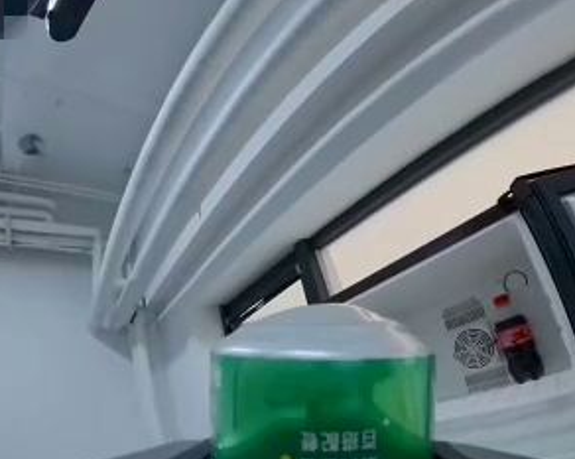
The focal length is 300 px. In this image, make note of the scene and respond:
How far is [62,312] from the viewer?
7.286ft

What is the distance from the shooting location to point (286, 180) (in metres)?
1.347

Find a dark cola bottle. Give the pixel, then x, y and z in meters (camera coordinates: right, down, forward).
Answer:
[514, 341], at (0.382, 0.173, 0.386)

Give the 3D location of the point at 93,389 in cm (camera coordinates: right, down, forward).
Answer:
(-163.3, 119.9, 201.0)

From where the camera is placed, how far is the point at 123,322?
232.9 cm

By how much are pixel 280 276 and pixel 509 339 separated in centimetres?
138.4

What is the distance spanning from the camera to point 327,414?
0.054 m

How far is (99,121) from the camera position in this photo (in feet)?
7.462

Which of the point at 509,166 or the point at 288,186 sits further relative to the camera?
the point at 288,186

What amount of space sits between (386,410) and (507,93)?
1260 millimetres

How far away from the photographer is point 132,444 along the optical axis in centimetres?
189.7

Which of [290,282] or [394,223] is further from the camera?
[290,282]

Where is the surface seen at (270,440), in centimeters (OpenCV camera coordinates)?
(-0.5, 4.6, 5.5)

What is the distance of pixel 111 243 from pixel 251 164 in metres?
0.863

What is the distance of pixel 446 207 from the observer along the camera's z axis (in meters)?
1.081

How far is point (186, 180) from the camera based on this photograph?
129.8cm

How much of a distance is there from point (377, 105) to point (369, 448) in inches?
44.86
